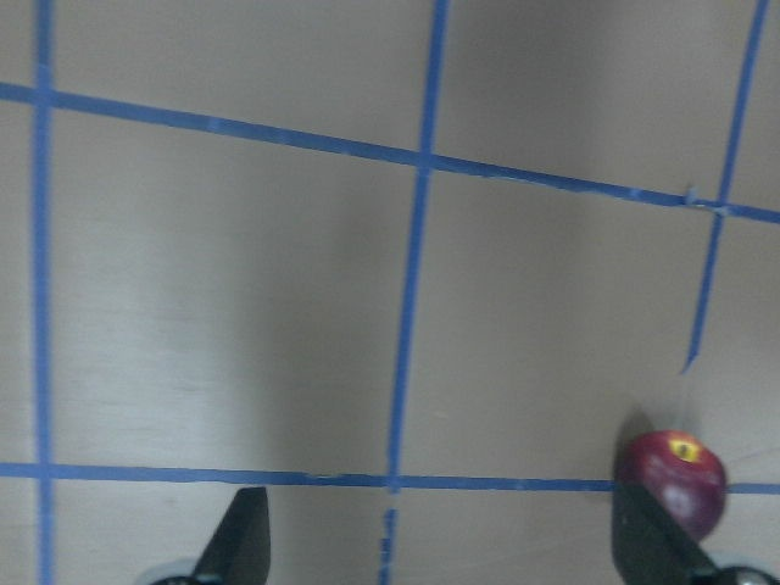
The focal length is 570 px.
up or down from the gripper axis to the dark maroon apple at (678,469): down
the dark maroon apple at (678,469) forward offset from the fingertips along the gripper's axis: 25.8 cm
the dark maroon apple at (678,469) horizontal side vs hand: right
